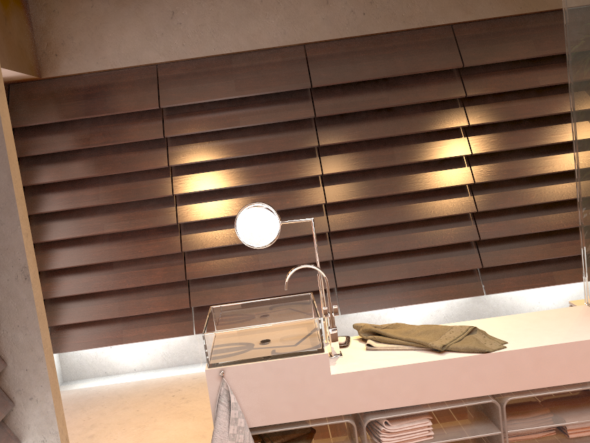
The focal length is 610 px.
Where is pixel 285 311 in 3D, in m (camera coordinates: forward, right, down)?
(2.44, -0.04, 0.36)

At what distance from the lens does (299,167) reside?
4007 millimetres

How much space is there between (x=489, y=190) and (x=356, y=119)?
3.32 feet

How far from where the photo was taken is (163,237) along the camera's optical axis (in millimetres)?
4046

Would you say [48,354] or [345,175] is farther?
[345,175]

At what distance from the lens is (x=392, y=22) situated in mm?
3956

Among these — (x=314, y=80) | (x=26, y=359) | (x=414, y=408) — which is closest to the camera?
(x=414, y=408)

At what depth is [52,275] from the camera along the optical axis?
4058mm

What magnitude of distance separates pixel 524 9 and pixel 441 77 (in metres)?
0.68

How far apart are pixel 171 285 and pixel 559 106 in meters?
2.81

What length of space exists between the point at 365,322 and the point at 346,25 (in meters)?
2.01

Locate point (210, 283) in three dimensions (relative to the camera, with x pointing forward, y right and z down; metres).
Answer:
(4.12, -0.57, 0.42)

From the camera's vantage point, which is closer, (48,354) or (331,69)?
(48,354)

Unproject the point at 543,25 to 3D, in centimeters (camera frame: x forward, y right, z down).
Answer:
(404, 162, -128)

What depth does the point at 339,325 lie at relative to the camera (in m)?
4.32

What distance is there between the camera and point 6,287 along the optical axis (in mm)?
2698

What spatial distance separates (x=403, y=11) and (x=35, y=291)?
110 inches

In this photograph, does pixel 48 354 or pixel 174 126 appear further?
pixel 174 126

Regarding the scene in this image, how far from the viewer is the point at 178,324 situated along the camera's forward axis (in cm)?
412

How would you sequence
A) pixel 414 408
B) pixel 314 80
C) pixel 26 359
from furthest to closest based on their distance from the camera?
pixel 314 80 → pixel 26 359 → pixel 414 408

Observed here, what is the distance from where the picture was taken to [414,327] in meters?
2.36

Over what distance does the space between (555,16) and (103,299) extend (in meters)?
3.54

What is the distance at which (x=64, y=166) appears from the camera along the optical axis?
3931 millimetres
